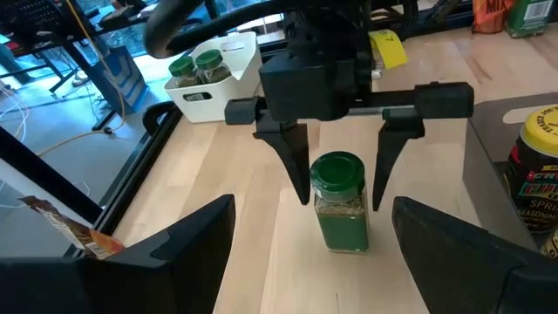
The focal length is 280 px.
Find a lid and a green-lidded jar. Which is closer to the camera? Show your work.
Lid: at (210, 59), depth ≈ 46.0 cm
Green-lidded jar: at (337, 168), depth ≈ 23.0 cm
Compare the depths: 23.0 < 46.0
Answer: green-lidded jar
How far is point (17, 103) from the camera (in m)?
3.603
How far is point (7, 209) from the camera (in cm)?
201.7
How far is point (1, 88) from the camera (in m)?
3.594
